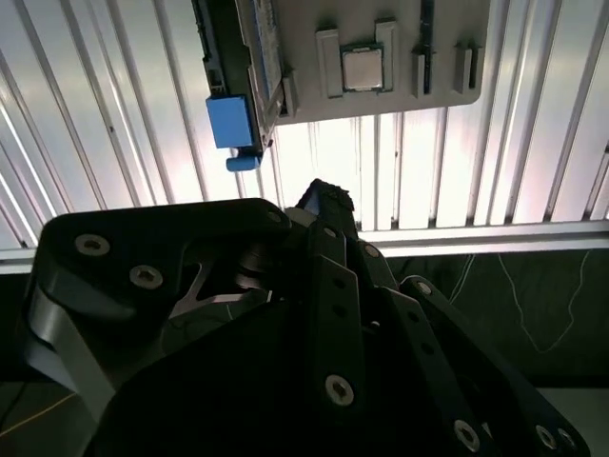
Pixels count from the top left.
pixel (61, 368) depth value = 79 mm
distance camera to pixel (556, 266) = 1425 mm
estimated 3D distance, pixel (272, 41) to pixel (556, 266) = 1547 mm
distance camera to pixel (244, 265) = 109 mm
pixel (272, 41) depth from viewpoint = 269 mm
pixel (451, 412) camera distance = 68 mm
